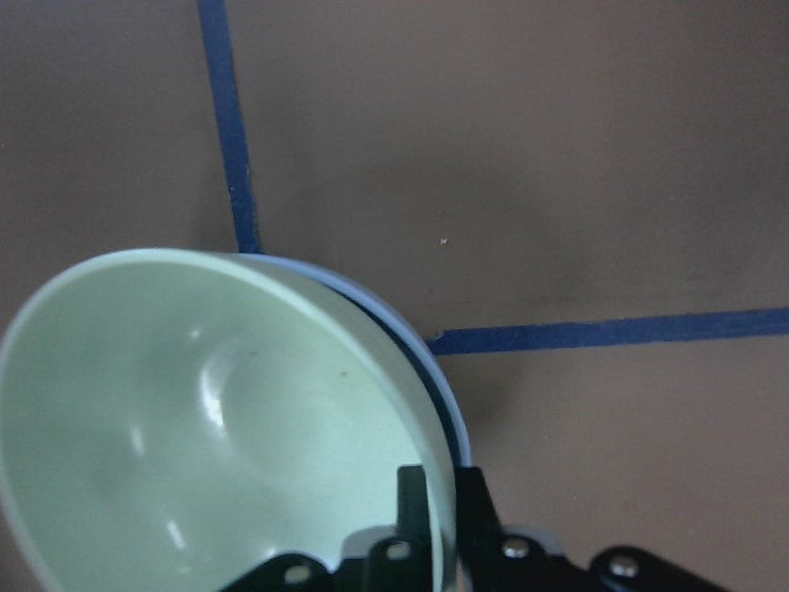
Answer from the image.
sideways move needed to align with the green bowl seen at (210,418)? In m, please. Answer: Left 0.08 m.
How far does the hand need to go straight ahead to be even with the green bowl seen at (210,418)? In m, please. Answer: 0.05 m.
